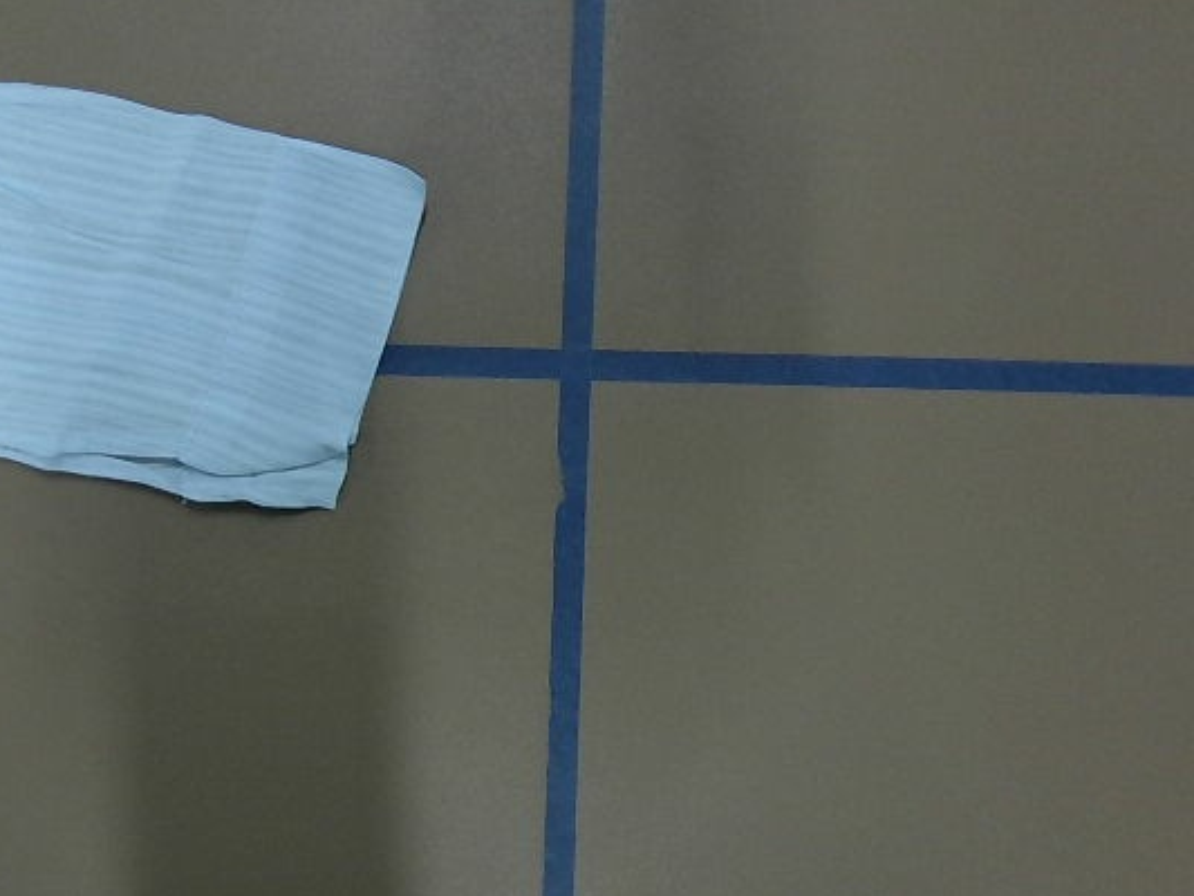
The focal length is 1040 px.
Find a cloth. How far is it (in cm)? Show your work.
Location: (41, 276)
Opposite edges: (19, 460), (96, 94)
Apparent span = sqrt((96 - 19)^2 + (460 - 94)^2) = 374 px
Real span: about 12.2 cm
Depth = focal length * real span / apparent span = 1040 * 12.2 / 374 = 33.9 cm
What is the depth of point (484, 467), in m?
0.34
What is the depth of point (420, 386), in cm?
33.6
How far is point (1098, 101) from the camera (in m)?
0.33
